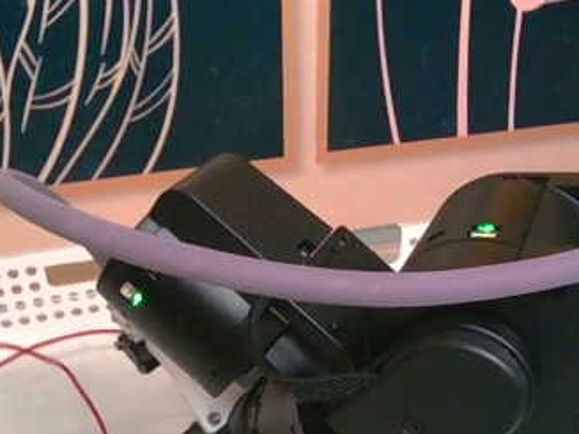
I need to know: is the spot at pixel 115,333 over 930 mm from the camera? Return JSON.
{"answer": false}

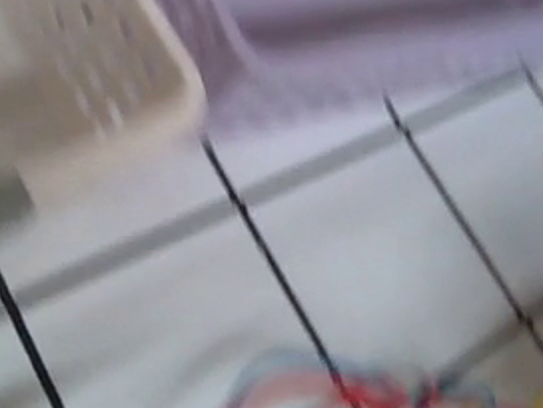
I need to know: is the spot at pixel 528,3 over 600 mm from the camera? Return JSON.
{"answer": false}

